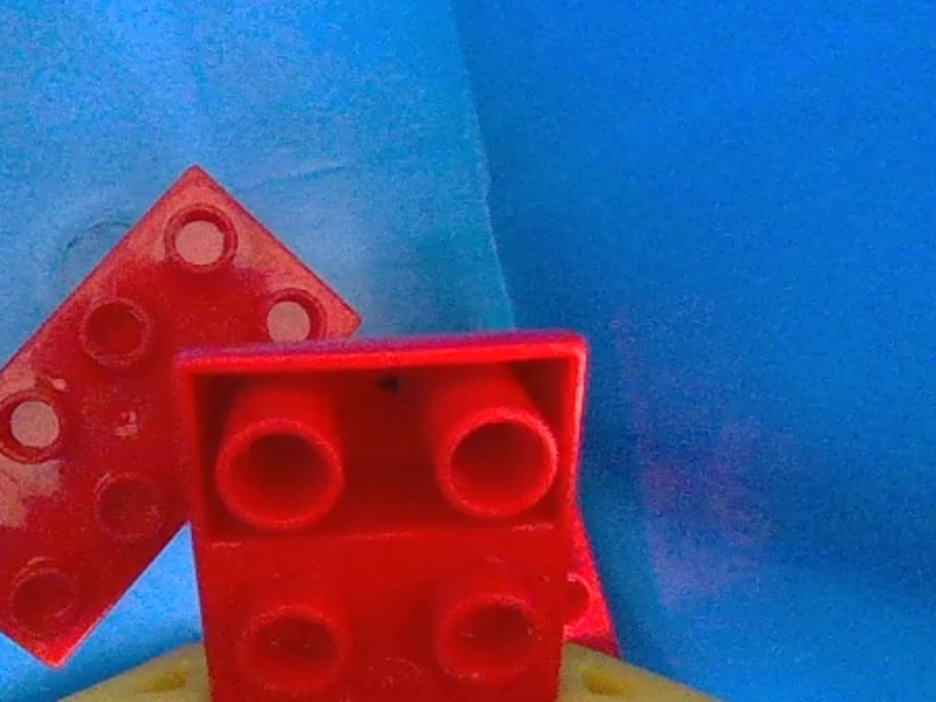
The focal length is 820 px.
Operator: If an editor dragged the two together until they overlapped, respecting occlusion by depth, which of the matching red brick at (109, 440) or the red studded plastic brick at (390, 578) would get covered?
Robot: the matching red brick
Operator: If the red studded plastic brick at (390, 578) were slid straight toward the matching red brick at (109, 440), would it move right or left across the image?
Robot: left
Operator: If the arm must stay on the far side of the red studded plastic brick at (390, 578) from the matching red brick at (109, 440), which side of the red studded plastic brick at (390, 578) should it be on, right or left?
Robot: right
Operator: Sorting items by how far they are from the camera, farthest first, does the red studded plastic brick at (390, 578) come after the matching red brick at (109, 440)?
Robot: yes
